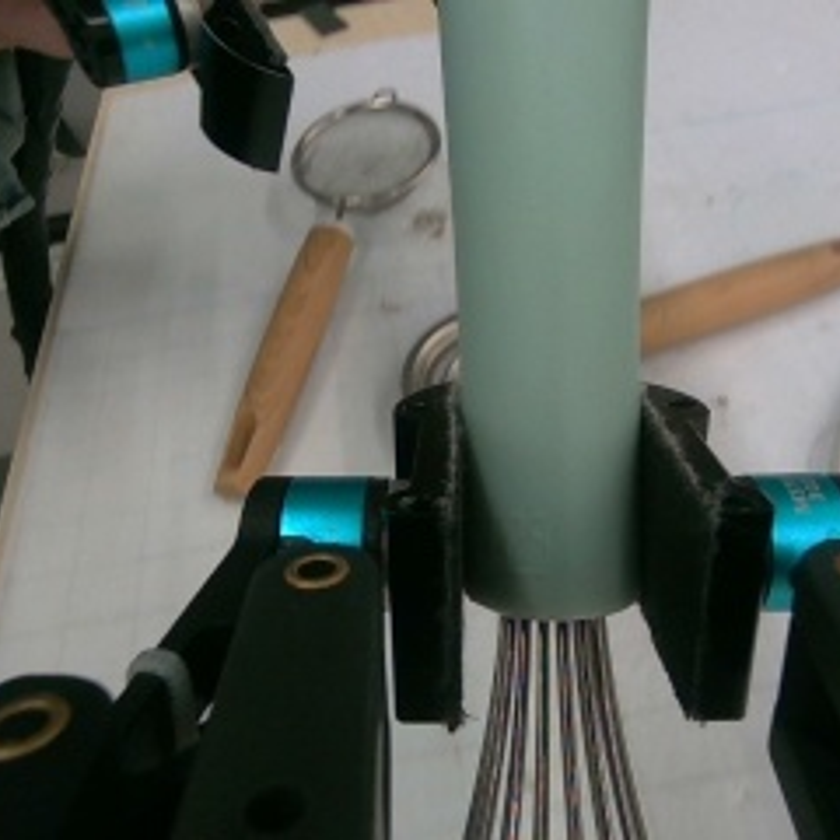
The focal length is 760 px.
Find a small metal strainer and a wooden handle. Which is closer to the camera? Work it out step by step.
Small metal strainer: at (372, 148), depth ≈ 38.8 cm
Wooden handle: at (288, 358), depth ≈ 27.9 cm
Compare the depths: 27.9 < 38.8
Answer: wooden handle
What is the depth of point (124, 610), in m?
0.245
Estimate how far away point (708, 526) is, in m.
0.072
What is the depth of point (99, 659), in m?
0.235
